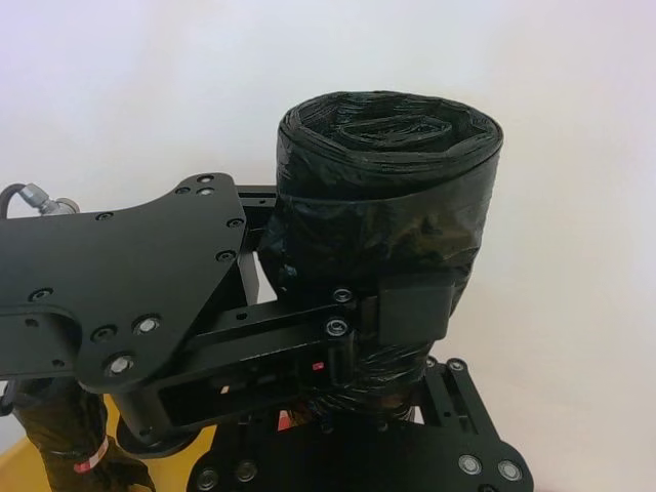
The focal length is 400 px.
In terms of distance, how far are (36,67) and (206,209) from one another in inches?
12.26

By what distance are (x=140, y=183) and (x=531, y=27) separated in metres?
0.294

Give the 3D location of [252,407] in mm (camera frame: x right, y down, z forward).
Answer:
(-18, 38, 95)

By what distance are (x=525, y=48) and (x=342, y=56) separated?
0.095 m

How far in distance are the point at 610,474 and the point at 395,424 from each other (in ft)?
0.804

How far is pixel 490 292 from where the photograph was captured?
0.807ft

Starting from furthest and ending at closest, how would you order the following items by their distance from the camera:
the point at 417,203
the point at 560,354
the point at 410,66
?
the point at 560,354 > the point at 410,66 > the point at 417,203

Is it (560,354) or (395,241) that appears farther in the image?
(560,354)

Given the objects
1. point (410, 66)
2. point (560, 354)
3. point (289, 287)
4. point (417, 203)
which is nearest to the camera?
point (417, 203)

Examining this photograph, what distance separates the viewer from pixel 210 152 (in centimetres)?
29.1

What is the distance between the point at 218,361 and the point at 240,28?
0.738ft

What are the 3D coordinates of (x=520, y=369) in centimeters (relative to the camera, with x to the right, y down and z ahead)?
(12.2, 7.9, 25.7)

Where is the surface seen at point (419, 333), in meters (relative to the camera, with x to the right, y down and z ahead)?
(0.023, 0.022, 0.102)

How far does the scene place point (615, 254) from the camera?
0.209 m

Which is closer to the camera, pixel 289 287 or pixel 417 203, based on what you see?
pixel 417 203

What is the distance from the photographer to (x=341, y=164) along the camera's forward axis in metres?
0.086

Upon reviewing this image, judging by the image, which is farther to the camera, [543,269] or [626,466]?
[626,466]

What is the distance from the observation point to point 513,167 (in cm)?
21.4

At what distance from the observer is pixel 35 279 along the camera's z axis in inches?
3.83

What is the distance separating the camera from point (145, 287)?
0.307 feet

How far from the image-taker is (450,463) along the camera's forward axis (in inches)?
3.82

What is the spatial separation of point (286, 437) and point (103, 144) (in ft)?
1.039

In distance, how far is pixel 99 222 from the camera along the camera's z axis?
0.119 metres
